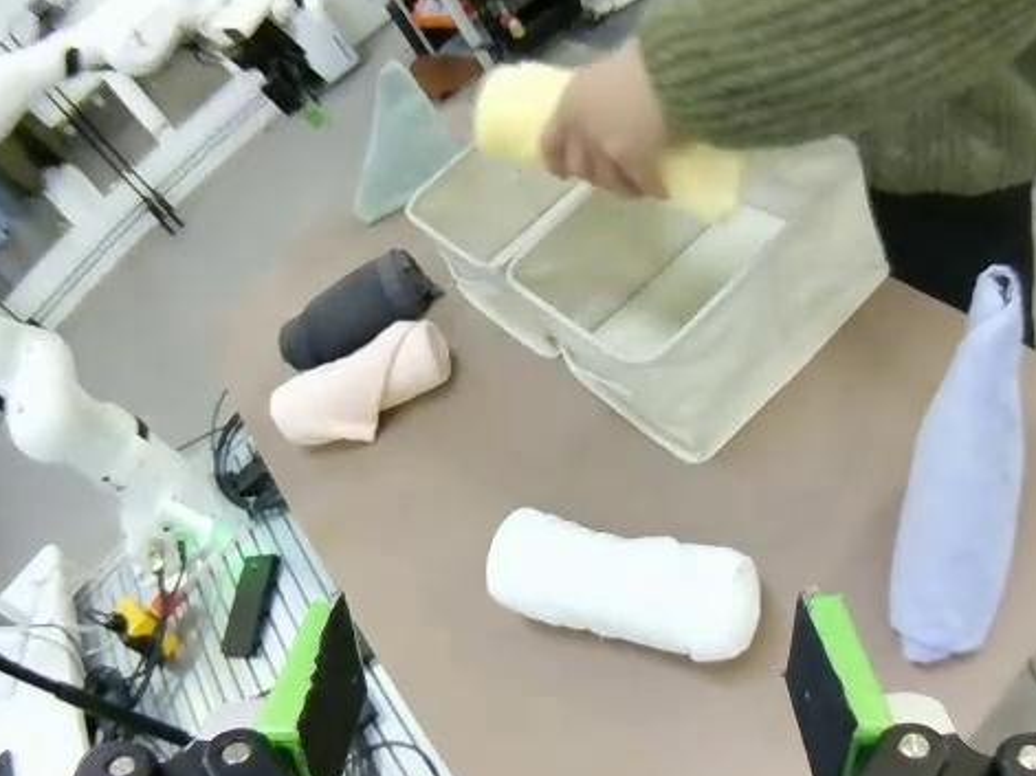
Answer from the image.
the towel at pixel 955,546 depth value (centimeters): 48.0
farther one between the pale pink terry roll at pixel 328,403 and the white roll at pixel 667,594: pale pink terry roll
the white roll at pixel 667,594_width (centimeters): 7.5
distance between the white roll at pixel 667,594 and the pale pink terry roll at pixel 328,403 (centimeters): 47.4
